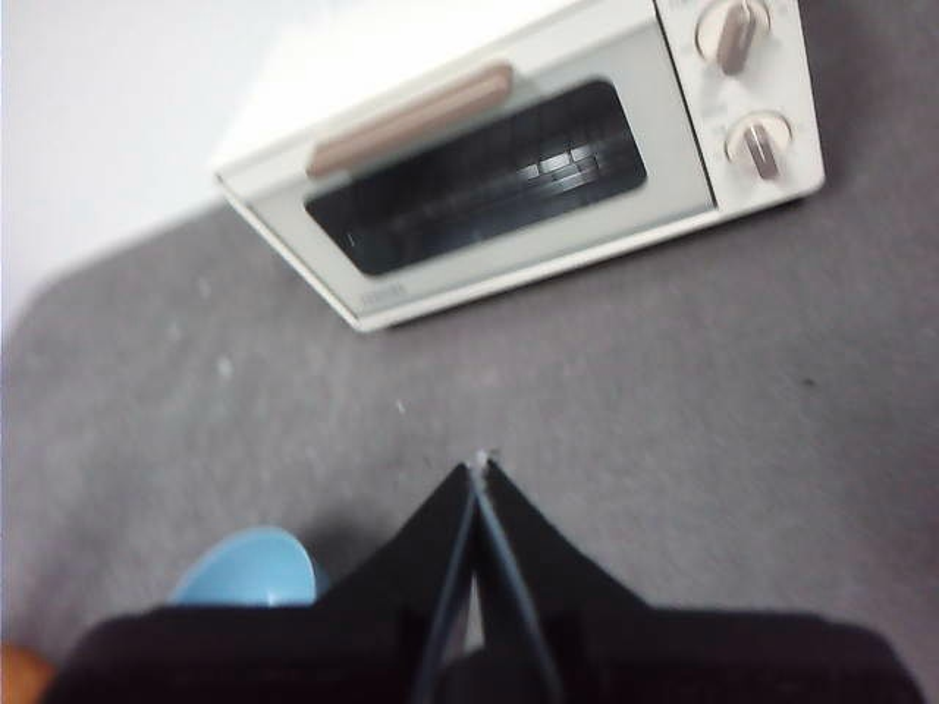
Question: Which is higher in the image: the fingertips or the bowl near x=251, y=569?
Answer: In the image, the fingertips appear higher than the bowl near x=251, y=569.

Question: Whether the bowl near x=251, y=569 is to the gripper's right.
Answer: No

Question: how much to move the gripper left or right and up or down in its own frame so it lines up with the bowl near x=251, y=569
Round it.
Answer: Move 15 cm left and 22 cm down.

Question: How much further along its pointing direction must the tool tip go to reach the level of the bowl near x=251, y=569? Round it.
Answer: 24 cm along the approach axis.

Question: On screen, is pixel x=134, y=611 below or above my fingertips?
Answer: In the image, pixel x=134, y=611 is below the fingertips.

